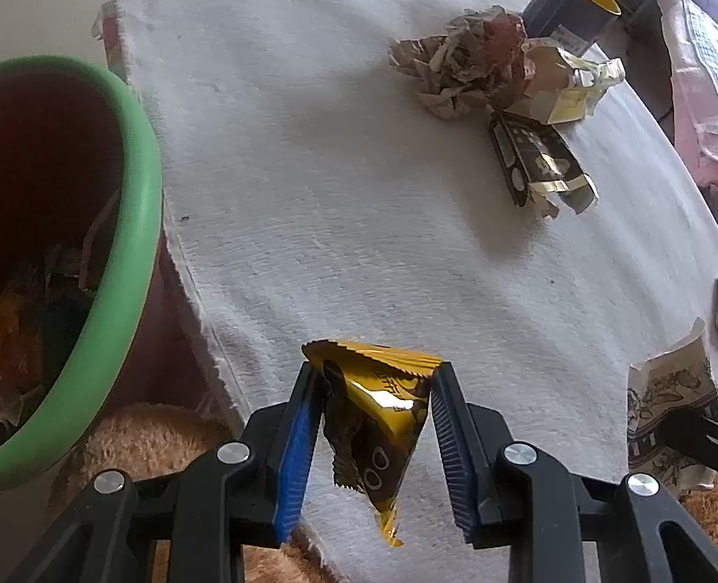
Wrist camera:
Question: Compute the depth of the point at (293, 125) in camera coordinates. Tell me briefly.
Answer: 227 mm or so.

Question: Report the depth value at the point at (540, 76). Answer in a sentence.
Answer: It's about 245 mm away.

Question: Check which of the point at (464, 58) and the point at (43, 335) is farther from the camera. Answer in a sentence.
Answer: The point at (43, 335) is the more distant one.

Question: How much extra distance from the camera does the point at (472, 176) have compared with the point at (115, 340)? Tell me briefly.
Answer: by 116 mm

Question: Would you say the point at (201, 28) lies more than 100 mm from where the camera is? Answer yes or no.
Answer: yes

